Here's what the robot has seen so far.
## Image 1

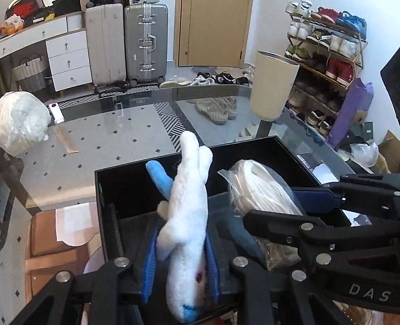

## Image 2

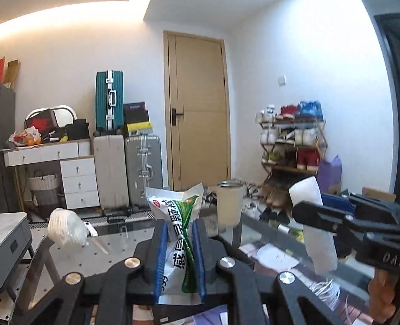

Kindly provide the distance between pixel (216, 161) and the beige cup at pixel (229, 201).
Approximately 2.129 m.

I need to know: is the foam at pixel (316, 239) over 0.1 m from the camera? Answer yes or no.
Yes.

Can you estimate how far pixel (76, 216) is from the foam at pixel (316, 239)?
Approximately 0.530 m.

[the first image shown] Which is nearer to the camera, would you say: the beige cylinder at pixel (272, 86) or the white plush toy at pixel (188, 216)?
The white plush toy.

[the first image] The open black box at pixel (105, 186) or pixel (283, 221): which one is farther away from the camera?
The open black box at pixel (105, 186).

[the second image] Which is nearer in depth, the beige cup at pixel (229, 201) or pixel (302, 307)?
Pixel (302, 307).

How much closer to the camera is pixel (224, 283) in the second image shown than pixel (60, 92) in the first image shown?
1.180 m.

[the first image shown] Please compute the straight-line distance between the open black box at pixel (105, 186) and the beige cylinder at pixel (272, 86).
Approximately 0.308 m.

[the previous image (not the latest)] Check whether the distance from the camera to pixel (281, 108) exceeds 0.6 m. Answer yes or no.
No.

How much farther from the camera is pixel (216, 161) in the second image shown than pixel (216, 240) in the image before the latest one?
2.557 m.

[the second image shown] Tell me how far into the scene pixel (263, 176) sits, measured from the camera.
Approximately 2.242 m.

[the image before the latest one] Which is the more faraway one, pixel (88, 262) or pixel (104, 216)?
Pixel (88, 262).

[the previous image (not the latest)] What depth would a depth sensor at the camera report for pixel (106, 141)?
Approximately 0.272 m.

